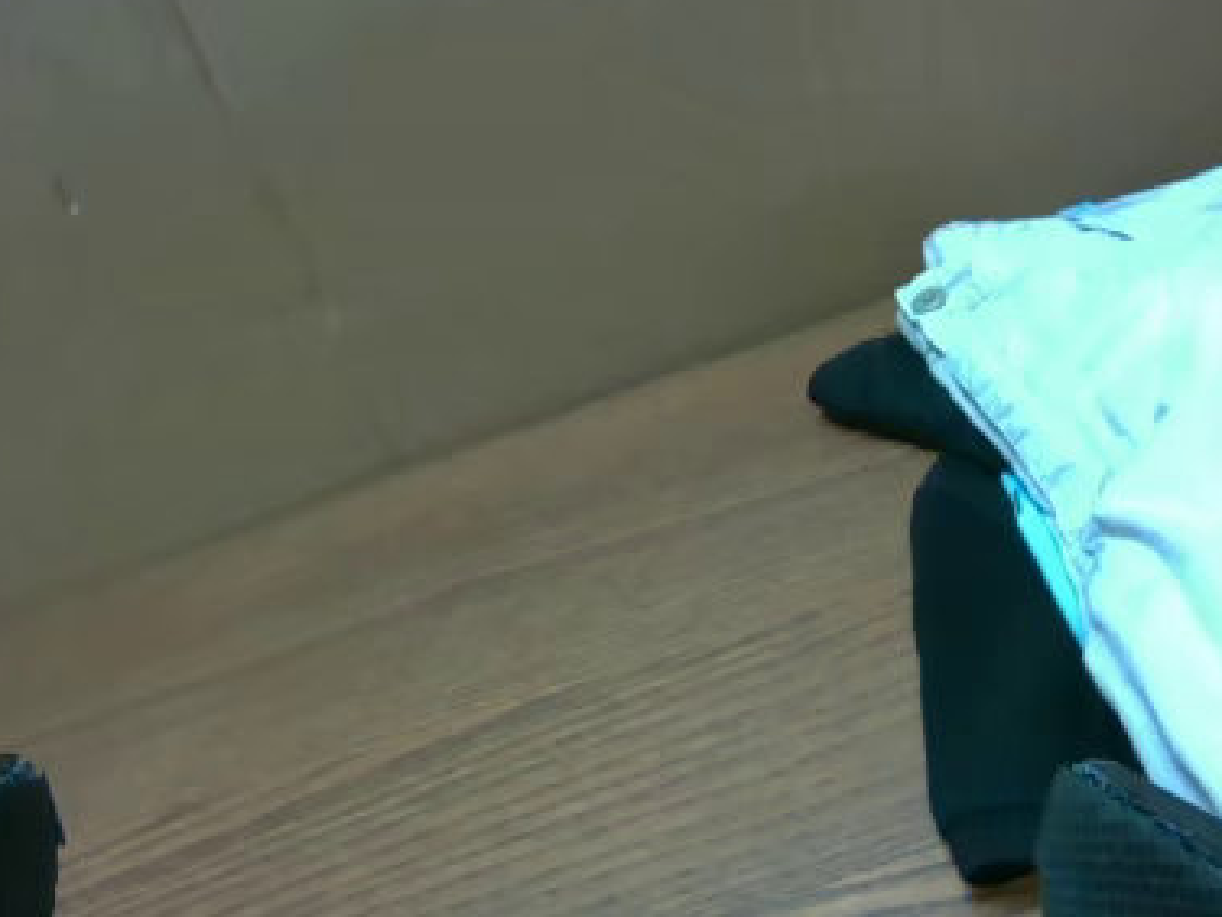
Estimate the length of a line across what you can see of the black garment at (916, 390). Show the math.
Real size ≈ 3.8 cm
Edges: (902, 439), (925, 361)
Apparent size = √((925 − 902)² + (439 − 361)²) = 81 px
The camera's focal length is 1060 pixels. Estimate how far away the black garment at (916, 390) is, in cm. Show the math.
Depth = focal length × real size / apparent size = 1060 × 3.8 / 81 = 49.7 cm
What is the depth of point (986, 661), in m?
0.330
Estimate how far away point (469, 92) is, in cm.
56.0
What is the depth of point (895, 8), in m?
0.557
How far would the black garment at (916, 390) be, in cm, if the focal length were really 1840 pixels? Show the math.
Depth = focal length × real size / apparent size = 1840 × 3.8 / 81 = 86.3 cm
